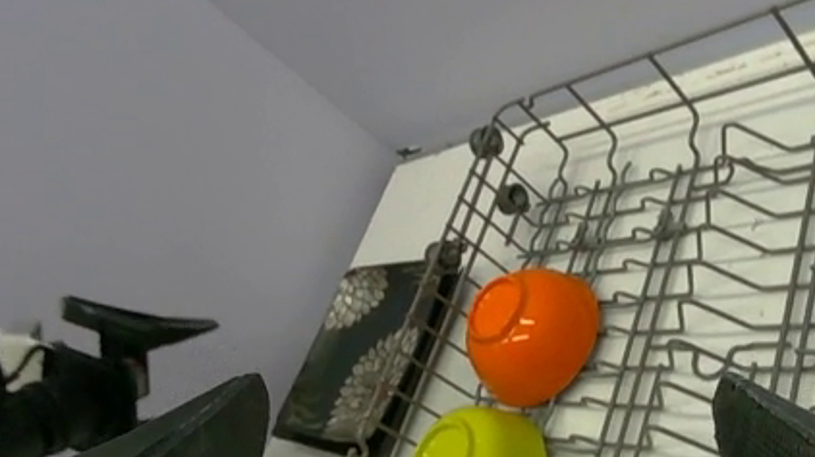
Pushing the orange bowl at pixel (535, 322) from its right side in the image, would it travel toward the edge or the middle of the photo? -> the middle
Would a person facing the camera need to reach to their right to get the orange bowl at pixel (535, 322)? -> no
